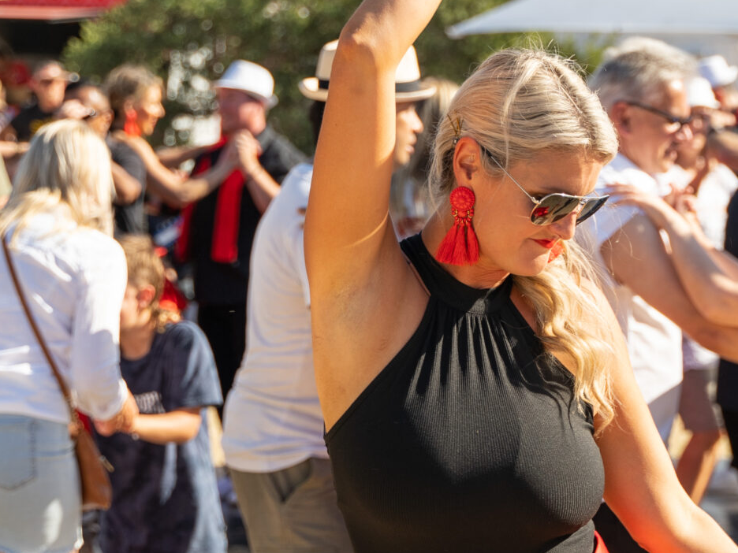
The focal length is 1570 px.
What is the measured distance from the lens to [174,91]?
55.0 feet

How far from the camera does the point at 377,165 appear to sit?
82.7 inches

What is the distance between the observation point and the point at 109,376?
400cm

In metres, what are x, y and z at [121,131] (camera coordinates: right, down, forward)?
(-1.29, -0.76, 8.36)

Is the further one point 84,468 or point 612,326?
point 84,468

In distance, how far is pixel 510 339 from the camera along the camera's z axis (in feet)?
7.32

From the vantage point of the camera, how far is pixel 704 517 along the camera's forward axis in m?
2.46

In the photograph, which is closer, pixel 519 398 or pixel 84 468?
pixel 519 398

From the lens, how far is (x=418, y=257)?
2.28 meters

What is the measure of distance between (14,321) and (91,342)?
0.22m

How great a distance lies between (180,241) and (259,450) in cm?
370

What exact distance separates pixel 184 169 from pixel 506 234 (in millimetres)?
6331

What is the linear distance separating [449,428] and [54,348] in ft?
6.95

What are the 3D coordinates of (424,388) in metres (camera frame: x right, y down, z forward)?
(0.08, 0.15, 2.15)

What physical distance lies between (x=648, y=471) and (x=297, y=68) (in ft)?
46.9

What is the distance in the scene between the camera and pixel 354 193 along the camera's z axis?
2100 mm

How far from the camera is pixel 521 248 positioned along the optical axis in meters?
2.21

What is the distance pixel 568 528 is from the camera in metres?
2.22

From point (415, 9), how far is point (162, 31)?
1463cm

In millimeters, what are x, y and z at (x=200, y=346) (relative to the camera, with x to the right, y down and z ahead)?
(-486, 202, 4662)

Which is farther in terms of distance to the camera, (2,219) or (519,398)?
(2,219)
